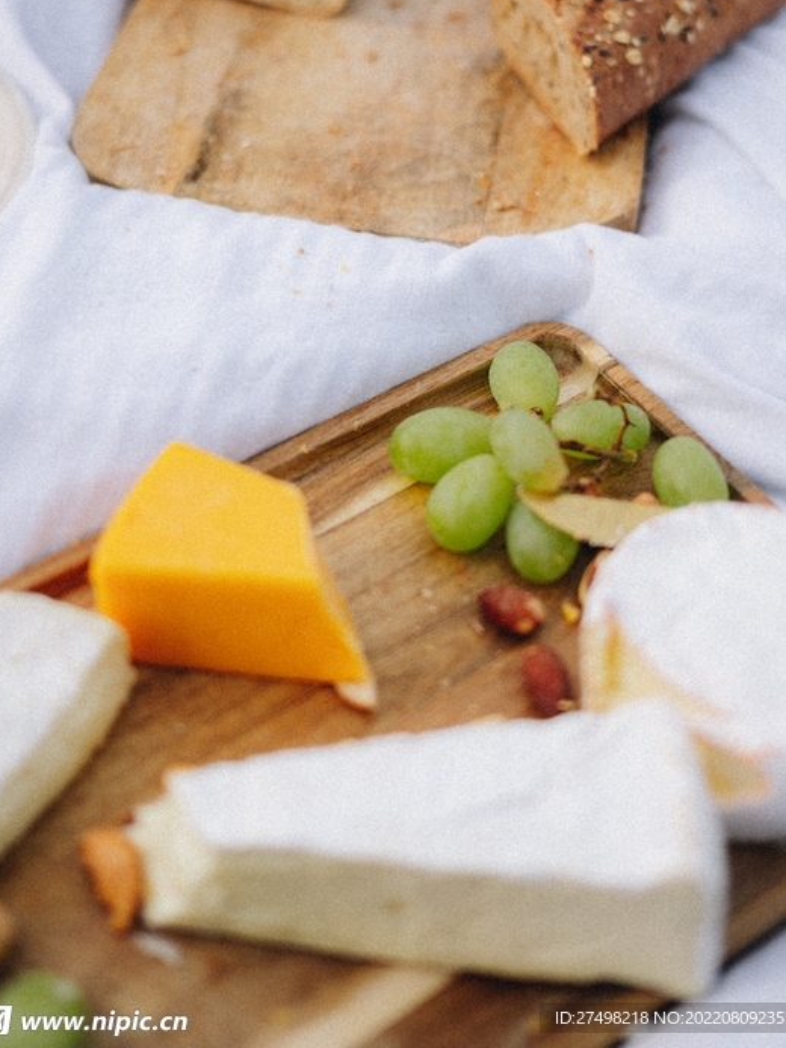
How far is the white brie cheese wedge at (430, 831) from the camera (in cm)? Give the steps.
Opposite edges: (136, 812), (728, 884)
Real span ~ 13.2 cm
Span in pixels = sqrt((728 - 136)**2 + (884 - 812)**2) = 596 px
Focal length ~ 2420 px
Depth = focal length * real span / span in pixels = 2420 * 13.2 / 596 = 53.6 cm
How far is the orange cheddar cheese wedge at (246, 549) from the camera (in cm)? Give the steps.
Opposite edges: (90, 581), (334, 581)
Real span ~ 5.9 cm
Span in pixels = 334 - 90 = 244 px
Depth = focal length * real span / span in pixels = 2420 * 5.9 / 244 = 58.5 cm
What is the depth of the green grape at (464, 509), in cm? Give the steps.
Opposite edges: (435, 538), (504, 469)
Real span ~ 2.5 cm
Span in pixels = sqrt((504 - 435)**2 + (538 - 469)**2) = 98 px
Depth = focal length * real span / span in pixels = 2420 * 2.5 / 98 = 61.7 cm
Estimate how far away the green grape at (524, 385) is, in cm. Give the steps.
Opposite edges: (525, 340), (525, 410)
Real span ~ 1.9 cm
Span in pixels = 410 - 340 = 70 px
Depth = focal length * real span / span in pixels = 2420 * 1.9 / 70 = 65.7 cm
